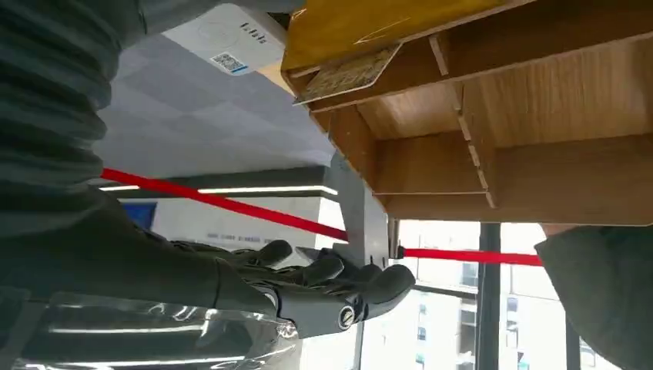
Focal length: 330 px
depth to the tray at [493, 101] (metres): 0.24
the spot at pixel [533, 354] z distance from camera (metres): 2.78
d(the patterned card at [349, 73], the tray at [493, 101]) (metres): 0.12
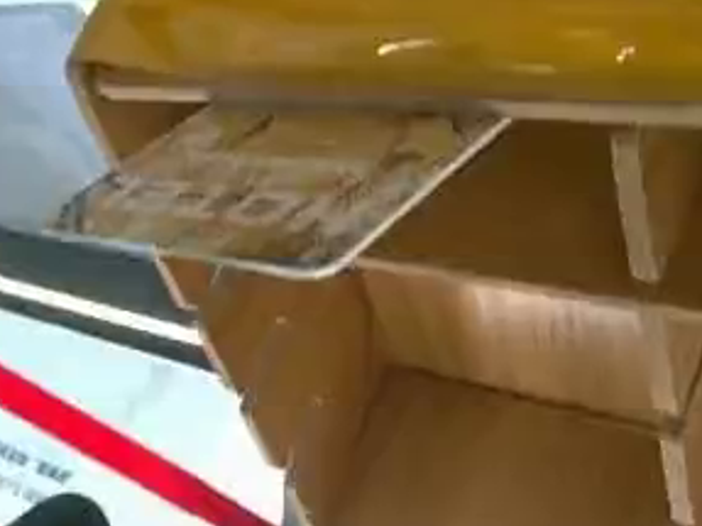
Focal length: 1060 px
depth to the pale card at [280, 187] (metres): 0.14
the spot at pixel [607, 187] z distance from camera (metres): 0.16
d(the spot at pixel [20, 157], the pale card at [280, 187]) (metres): 3.11
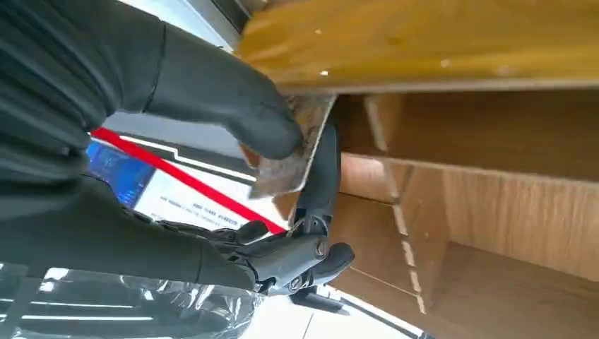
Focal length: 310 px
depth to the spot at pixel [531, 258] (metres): 0.19
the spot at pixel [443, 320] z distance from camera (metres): 0.20
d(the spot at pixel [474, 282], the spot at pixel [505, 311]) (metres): 0.02
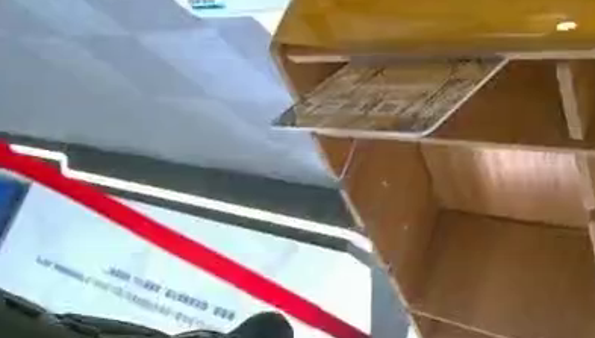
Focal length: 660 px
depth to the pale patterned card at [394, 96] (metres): 0.17
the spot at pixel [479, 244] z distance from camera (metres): 0.28
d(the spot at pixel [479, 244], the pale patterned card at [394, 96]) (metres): 0.14
